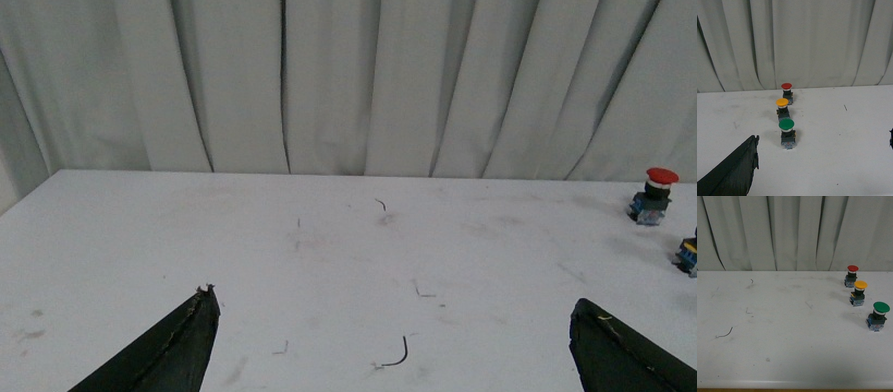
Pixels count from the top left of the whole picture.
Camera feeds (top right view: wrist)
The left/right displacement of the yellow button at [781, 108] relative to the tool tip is 0.076 m to the left.
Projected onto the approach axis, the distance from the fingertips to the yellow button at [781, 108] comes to 0.334 m.
